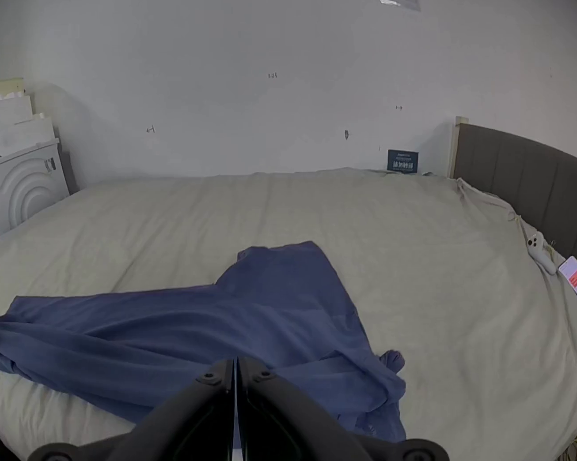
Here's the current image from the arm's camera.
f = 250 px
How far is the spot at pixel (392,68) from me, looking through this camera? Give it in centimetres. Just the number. 101.6
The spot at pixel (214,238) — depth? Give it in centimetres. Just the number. 54.1
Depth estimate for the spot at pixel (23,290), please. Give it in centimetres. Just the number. 32.4
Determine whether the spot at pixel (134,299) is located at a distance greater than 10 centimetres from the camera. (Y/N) Y
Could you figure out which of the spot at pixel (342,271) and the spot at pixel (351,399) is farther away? spot at pixel (342,271)
